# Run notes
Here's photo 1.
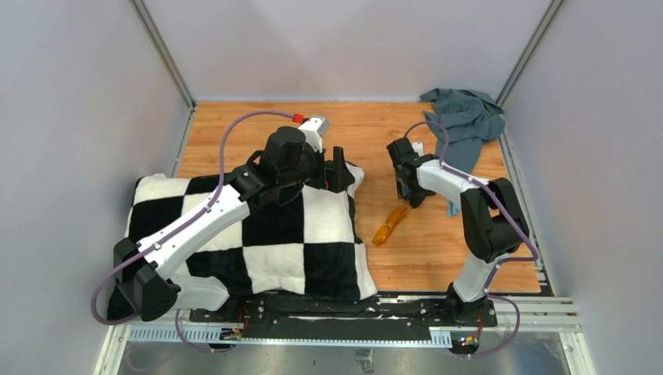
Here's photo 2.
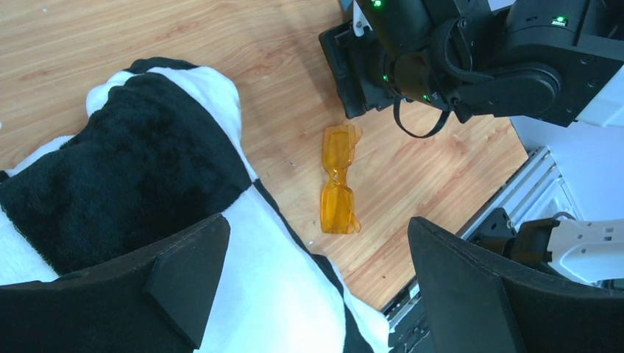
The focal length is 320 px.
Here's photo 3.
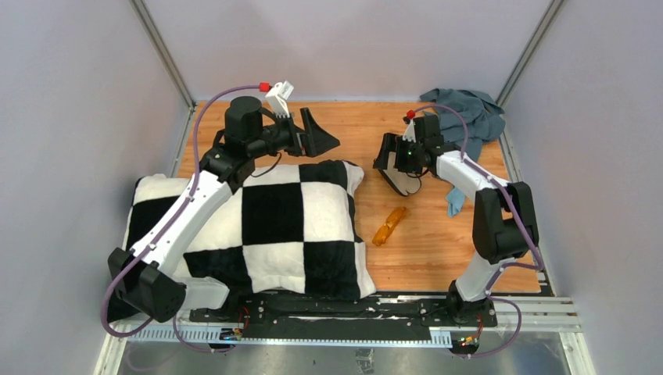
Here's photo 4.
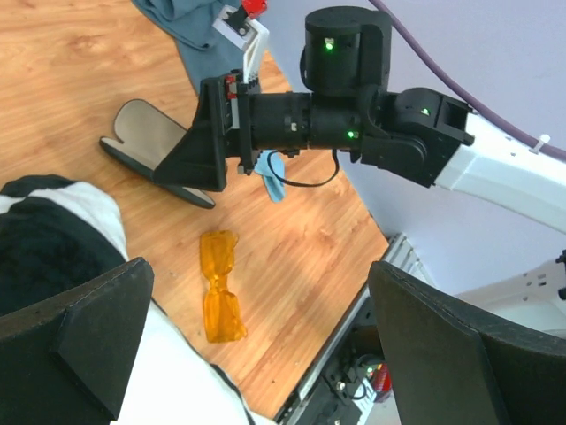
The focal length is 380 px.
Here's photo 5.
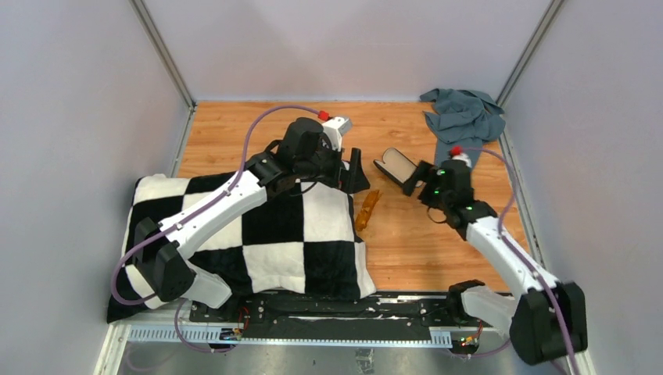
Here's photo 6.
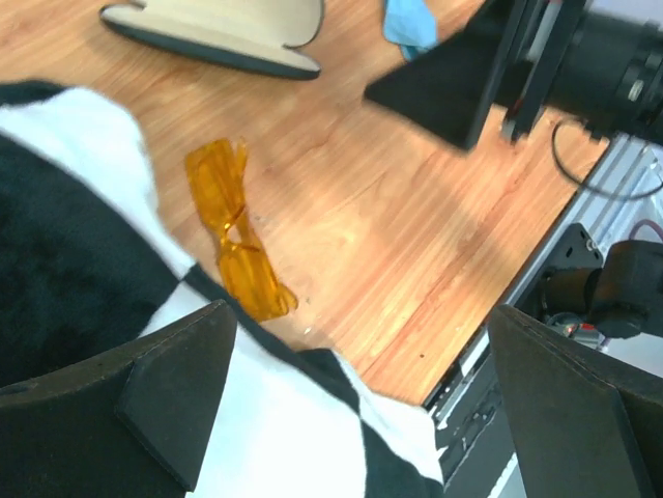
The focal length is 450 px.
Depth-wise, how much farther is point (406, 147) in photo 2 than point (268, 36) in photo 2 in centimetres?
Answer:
7.7 centimetres
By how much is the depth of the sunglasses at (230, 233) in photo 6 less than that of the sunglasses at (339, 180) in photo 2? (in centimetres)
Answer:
6.5 centimetres
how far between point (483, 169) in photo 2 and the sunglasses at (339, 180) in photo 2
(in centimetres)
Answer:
30.6 centimetres
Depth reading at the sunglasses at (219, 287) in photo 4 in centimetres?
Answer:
49.9 centimetres
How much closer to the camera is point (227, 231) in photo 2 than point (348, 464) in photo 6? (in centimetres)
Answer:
10.3 centimetres
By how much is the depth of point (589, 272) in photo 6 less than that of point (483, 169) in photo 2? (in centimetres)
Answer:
11.3 centimetres
